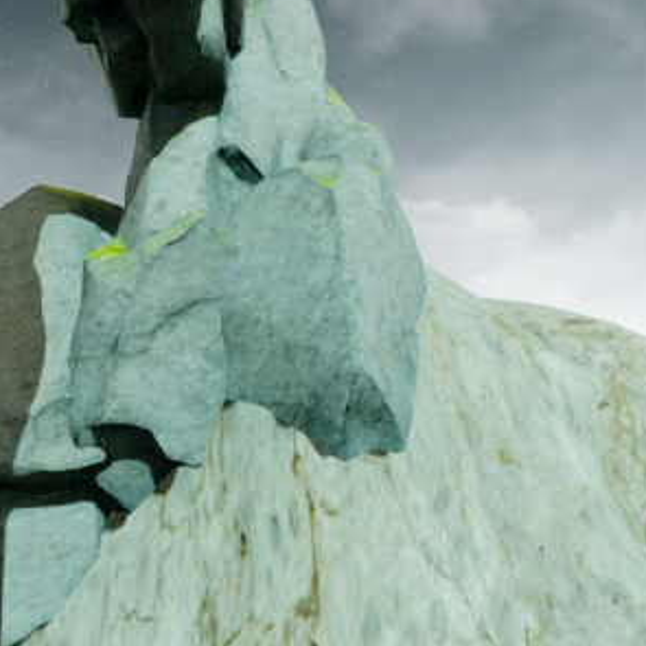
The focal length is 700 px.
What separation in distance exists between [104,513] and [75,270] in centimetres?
533

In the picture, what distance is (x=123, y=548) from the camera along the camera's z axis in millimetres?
15625

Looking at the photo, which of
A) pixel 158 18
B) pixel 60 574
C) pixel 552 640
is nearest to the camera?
pixel 552 640

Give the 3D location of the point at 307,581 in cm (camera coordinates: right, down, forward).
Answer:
(-22, 480, 1372)

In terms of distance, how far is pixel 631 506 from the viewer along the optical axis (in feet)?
47.9

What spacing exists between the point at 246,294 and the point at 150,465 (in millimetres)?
4190

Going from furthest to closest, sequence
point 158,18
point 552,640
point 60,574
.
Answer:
point 60,574
point 158,18
point 552,640

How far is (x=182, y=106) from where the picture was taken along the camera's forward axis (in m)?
15.8

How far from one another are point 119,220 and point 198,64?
14.6 feet

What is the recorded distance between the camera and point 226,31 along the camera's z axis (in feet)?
51.7

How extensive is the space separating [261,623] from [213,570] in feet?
4.74

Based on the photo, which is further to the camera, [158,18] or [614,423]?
[614,423]

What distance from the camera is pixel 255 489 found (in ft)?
47.9

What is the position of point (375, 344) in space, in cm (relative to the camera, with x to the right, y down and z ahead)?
(113, 41, 1446)

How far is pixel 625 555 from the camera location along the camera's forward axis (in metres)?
13.8

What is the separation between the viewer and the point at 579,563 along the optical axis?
45.0ft

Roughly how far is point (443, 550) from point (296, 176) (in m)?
8.24

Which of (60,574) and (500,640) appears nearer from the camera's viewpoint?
(500,640)

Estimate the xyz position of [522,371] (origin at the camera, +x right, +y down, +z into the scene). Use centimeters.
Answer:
(465, 108, 1604)

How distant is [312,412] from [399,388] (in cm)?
192

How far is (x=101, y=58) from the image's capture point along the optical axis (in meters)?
16.6

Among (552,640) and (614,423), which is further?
(614,423)

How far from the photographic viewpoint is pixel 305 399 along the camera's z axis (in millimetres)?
14655
